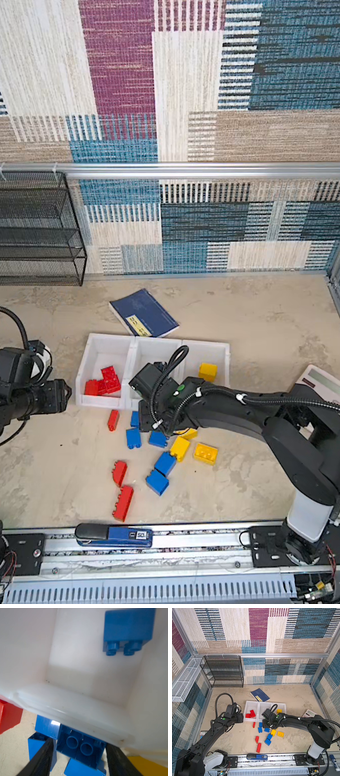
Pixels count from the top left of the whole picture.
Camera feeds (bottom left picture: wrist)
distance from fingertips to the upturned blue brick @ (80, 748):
0.9 cm
